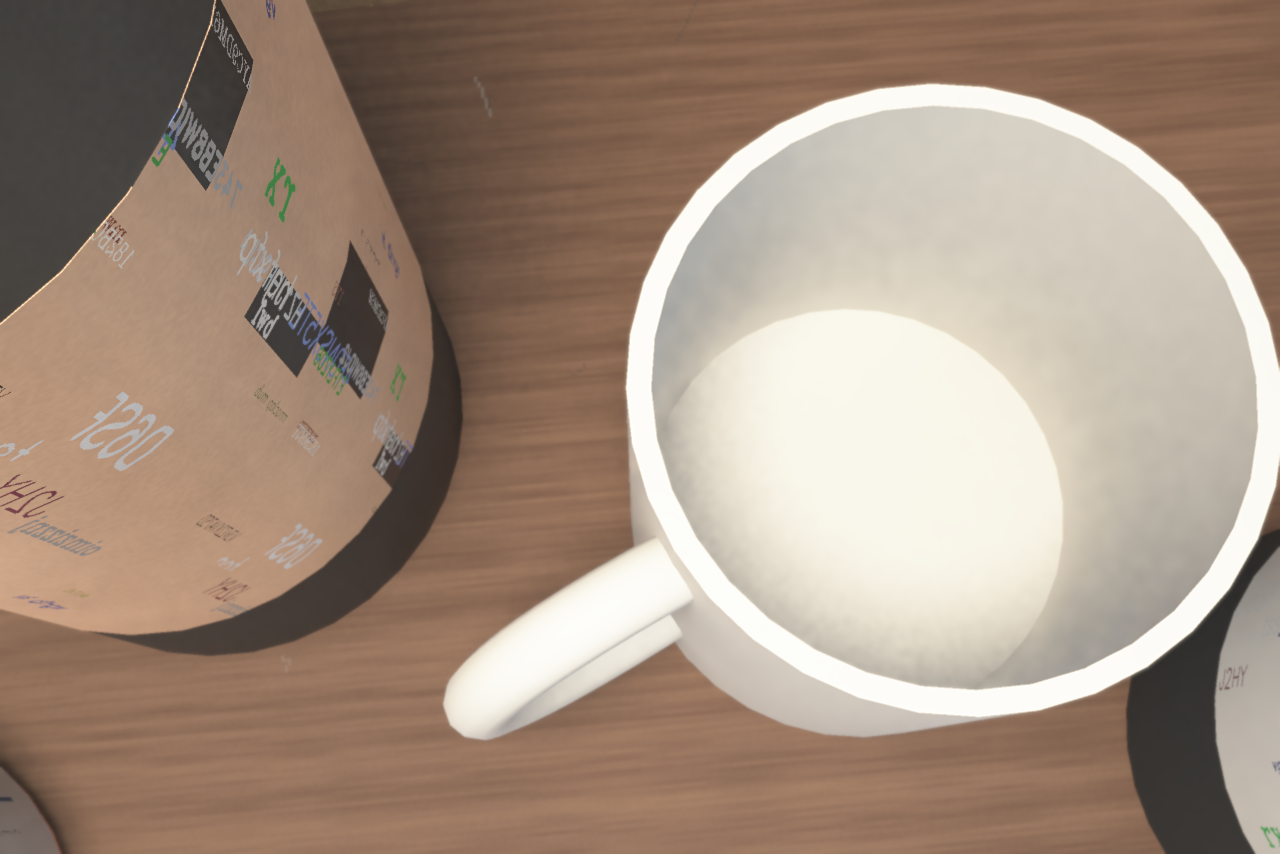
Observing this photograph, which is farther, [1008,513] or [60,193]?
[1008,513]

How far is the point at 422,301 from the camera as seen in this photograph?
21.6 centimetres

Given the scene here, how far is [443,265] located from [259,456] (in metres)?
0.113

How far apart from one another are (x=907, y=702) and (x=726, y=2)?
168 mm

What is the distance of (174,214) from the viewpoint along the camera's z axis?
115 millimetres

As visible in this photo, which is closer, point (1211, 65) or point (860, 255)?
point (860, 255)

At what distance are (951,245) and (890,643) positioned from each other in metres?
0.071

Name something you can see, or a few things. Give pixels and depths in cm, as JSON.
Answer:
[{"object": "mug", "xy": [919, 428], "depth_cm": 25.8}]

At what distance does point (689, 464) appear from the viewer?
0.841 feet

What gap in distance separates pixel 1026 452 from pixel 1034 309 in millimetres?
36

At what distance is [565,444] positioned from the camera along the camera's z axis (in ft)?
0.857

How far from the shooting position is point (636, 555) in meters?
0.181

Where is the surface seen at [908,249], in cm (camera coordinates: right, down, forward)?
(4.4, -2.9, 23.2)

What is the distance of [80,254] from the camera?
0.348 feet

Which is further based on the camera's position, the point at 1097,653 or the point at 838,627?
the point at 838,627

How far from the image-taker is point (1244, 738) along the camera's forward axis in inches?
7.86

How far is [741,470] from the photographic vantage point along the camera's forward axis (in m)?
0.256

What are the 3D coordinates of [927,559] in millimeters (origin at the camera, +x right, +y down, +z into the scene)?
(52, 24, 252)
